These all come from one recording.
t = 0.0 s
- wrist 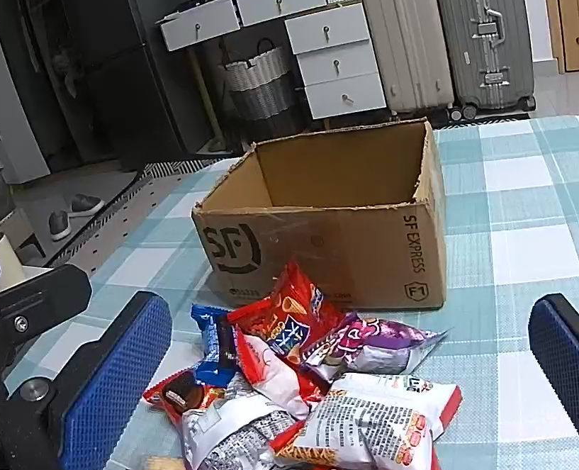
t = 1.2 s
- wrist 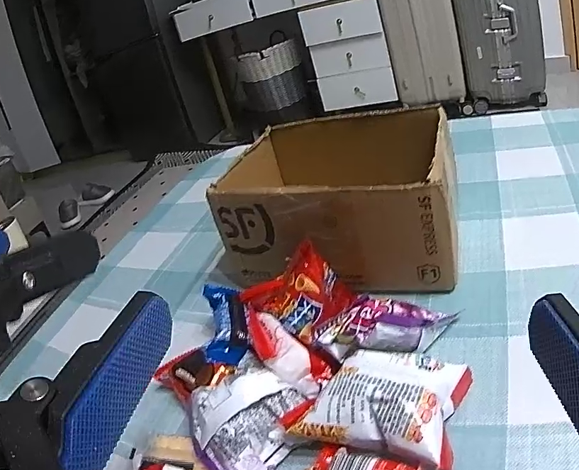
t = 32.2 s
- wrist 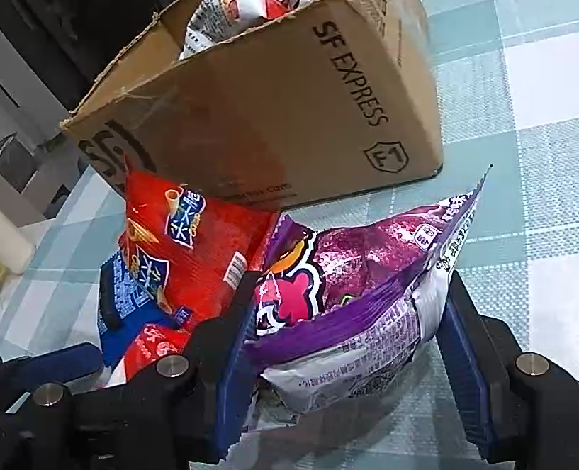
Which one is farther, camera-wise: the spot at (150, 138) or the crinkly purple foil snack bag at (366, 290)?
The spot at (150, 138).

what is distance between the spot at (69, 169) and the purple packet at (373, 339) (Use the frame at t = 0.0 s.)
120 in.

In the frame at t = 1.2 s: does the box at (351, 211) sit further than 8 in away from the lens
Yes.

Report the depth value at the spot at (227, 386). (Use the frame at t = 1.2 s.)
10 in.

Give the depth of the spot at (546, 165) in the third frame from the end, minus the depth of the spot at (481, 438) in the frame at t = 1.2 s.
9 in.

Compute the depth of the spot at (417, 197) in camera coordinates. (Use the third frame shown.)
8 in.

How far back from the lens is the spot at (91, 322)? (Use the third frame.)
11 in.

